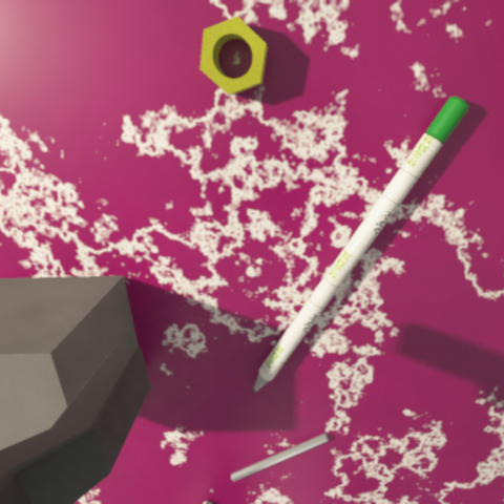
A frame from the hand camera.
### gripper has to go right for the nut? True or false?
False

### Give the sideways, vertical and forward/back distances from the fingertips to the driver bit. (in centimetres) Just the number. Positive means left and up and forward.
(+1.9, -11.0, +5.5)

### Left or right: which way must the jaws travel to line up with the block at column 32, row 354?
left

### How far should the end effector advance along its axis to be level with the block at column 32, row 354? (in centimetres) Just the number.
1.0

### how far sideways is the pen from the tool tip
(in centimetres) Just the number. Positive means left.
-1.5

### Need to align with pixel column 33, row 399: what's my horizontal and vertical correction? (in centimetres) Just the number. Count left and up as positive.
(+9.1, -2.2)

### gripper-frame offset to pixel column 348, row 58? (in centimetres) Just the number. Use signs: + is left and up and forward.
(-0.7, +7.3, +6.7)

